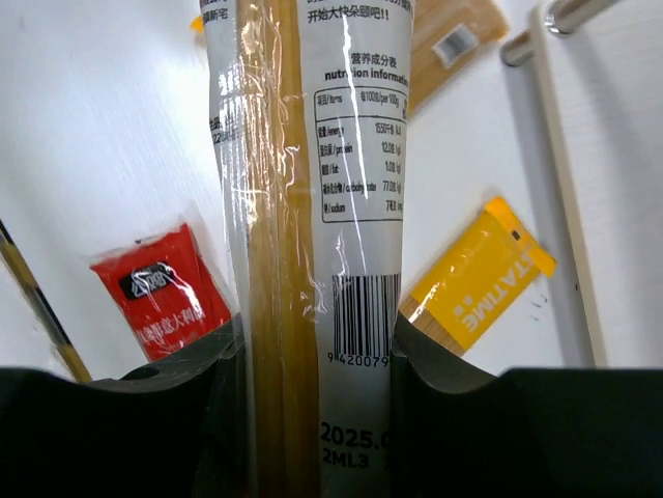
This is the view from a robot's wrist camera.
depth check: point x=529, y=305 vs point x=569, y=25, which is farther Point x=529, y=305.
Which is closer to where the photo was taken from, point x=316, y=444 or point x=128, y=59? Point x=316, y=444.
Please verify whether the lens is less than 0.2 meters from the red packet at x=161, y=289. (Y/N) N.
